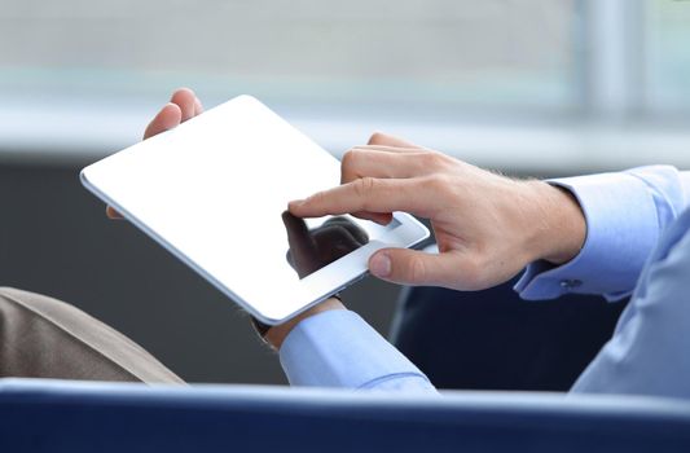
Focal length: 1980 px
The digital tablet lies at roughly 1.24 m from the camera.
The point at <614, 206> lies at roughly 1.32 m from the camera.
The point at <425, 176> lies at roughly 1.22 m from the camera.
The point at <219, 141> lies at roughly 1.31 m from the camera.
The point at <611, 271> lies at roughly 1.34 m from the camera.
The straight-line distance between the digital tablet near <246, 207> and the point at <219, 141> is 0.08 m.
